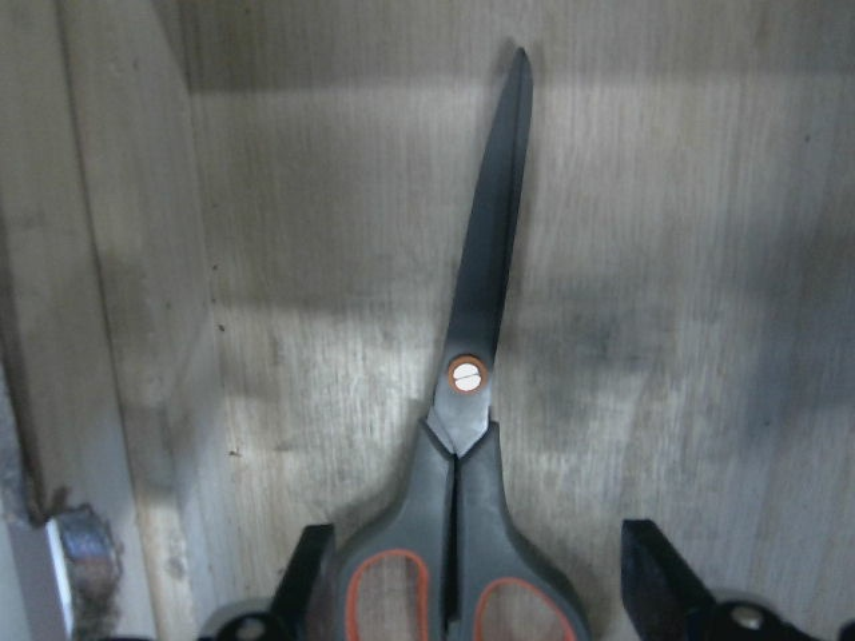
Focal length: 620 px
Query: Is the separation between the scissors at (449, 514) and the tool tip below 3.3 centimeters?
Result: yes
